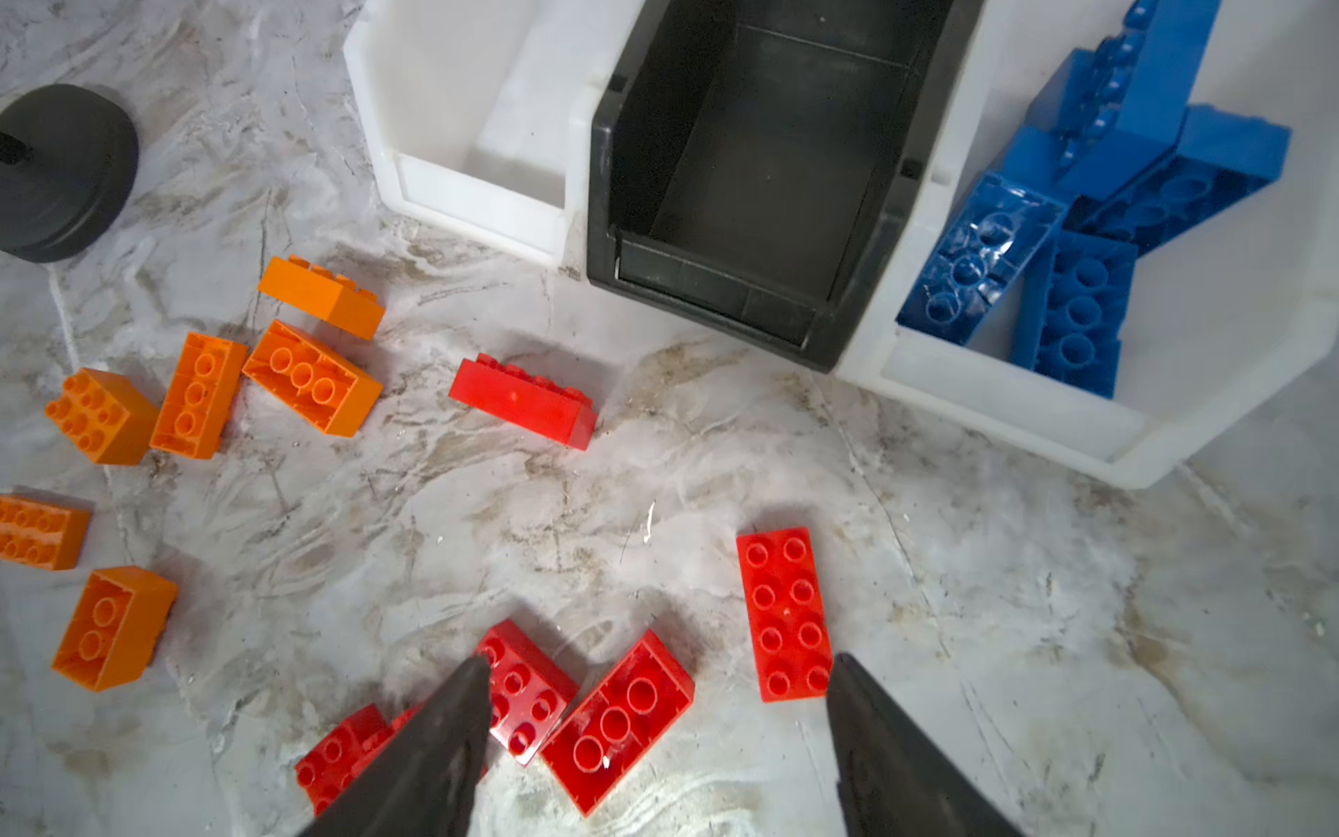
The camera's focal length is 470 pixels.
(1) Suppose the photo fades out column by column, beginning on the left. Is the orange brick seen at (332, 393) gone before the middle of the picture?
Solution: yes
(2) A person facing the same way as the camera: which side of the blue lego seen at (1081, 271) is the orange brick seen at (332, 393) on for them, right or left?
Solution: left
(3) Measuring horizontal pixel position from the image's left edge, is the red lego seen at (639, 702) nearer to that edge than the blue lego seen at (1081, 271)?
Solution: yes
(4) If the image is revealed gradually from the bottom up, which of the red lego seen at (639, 702) or the blue lego seen at (1081, 271) appears first?
Solution: the red lego
